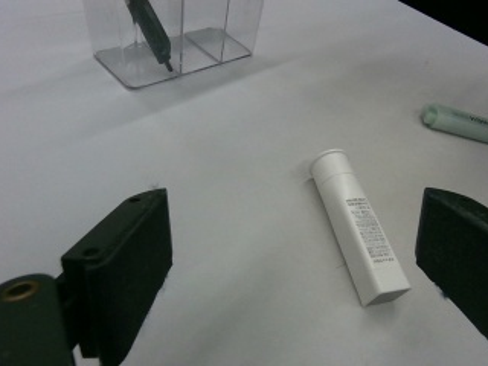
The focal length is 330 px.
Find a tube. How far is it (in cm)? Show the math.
Pixel: (359, 226)
Opposite edges: (334, 237), (376, 216)
Size in the image = sqrt((376 - 334)^2 + (237 - 216)^2) = 47 px
Physical size: about 2.6 cm
Distance from the camera = focal length * physical size / size in the image = 330 * 2.6 / 47 = 18.3 cm
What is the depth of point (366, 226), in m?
0.173
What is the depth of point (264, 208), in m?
0.195
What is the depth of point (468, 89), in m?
0.365
